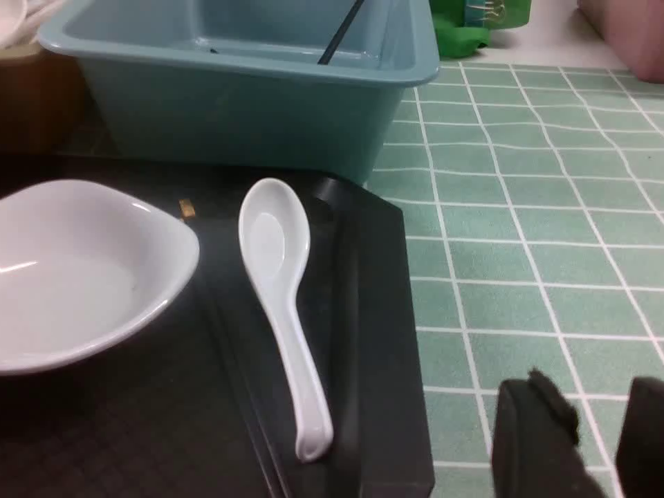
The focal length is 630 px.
proximity winner the surface at x=2, y=207 vs the surface at x=542, y=69: surface at x=2, y=207
the surface at x=510, y=55 vs the surface at x=379, y=75 nearer: surface at x=379, y=75
the surface at x=335, y=95 vs the surface at x=514, y=71 nearer: surface at x=335, y=95
